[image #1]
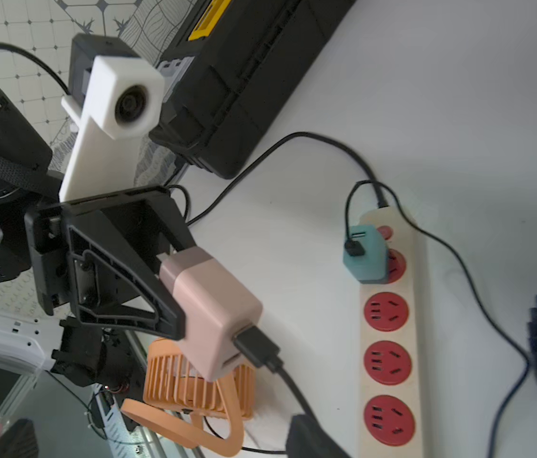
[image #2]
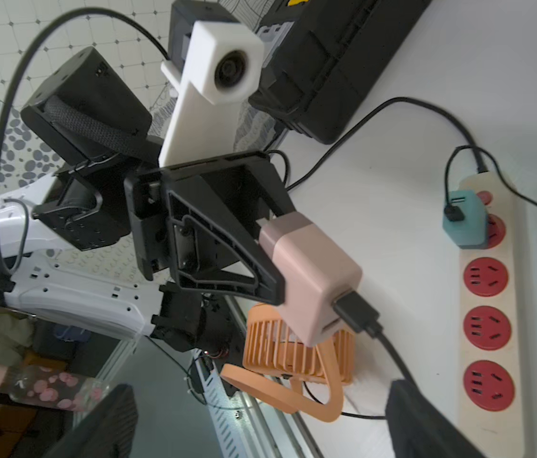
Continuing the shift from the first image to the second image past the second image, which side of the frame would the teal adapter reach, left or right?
right

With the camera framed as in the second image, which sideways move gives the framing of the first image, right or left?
right

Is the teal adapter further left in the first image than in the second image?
yes

